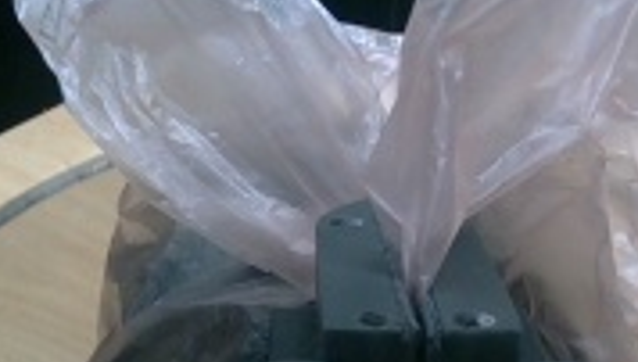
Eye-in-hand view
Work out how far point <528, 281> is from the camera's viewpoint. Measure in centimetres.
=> 10.9 centimetres
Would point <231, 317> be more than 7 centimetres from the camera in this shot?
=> Yep
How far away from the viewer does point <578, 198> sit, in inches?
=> 4.1 inches
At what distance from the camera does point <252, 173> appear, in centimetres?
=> 12.4 centimetres
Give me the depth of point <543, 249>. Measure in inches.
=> 4.2 inches
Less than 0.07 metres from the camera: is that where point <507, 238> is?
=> Nope
